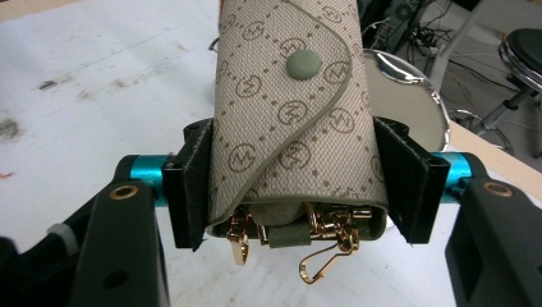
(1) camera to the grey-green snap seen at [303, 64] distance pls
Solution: 9.2 centimetres
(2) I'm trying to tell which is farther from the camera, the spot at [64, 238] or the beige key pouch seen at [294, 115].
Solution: the beige key pouch seen at [294, 115]
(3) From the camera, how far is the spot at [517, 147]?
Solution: 124.5 centimetres
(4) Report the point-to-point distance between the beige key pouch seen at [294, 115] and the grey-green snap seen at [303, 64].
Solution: 1.8 centimetres
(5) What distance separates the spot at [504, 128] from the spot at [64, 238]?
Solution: 170.9 centimetres
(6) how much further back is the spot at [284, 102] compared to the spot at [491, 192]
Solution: 2.3 centimetres
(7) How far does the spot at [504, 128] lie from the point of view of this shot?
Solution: 131.2 centimetres
